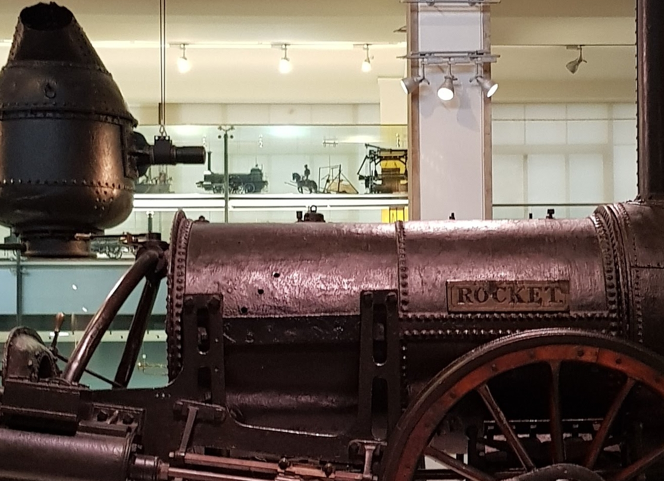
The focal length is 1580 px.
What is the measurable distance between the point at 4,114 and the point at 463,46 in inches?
195

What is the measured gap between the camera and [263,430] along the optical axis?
5717 mm

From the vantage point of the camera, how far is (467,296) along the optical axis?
572 cm

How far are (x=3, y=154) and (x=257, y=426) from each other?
2.10 metres

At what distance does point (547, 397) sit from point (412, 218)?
18.7 feet

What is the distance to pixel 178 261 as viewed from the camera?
5.86 m

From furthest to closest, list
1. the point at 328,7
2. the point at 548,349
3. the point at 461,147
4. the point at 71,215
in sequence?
the point at 328,7, the point at 461,147, the point at 71,215, the point at 548,349

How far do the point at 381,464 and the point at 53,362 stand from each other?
146cm

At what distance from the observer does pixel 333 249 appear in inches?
230

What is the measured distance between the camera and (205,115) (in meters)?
18.0

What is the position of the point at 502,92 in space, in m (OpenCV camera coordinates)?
(1.98, -1.72, 18.31)

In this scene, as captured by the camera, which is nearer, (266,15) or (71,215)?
(71,215)

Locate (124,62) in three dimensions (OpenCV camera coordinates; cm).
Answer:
(-210, -181, 1619)

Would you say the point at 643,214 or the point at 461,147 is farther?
the point at 461,147

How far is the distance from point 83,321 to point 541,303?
6885mm

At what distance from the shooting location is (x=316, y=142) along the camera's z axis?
1258 centimetres

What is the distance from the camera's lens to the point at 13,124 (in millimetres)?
7185

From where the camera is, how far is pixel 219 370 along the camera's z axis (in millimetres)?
5750

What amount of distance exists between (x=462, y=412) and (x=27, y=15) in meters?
2.92

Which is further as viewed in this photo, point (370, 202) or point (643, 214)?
point (370, 202)

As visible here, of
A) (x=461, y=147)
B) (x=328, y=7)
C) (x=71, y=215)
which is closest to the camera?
(x=71, y=215)

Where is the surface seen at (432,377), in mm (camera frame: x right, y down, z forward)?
(364, 492, 5698)

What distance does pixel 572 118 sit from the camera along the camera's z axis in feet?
62.5
